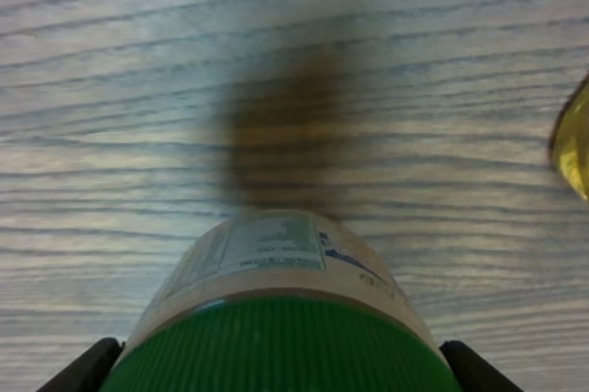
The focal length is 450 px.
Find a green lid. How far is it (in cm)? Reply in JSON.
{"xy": [293, 373], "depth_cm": 6.0}
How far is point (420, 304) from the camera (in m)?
0.182
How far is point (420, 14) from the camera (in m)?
0.139
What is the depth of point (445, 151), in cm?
15.6
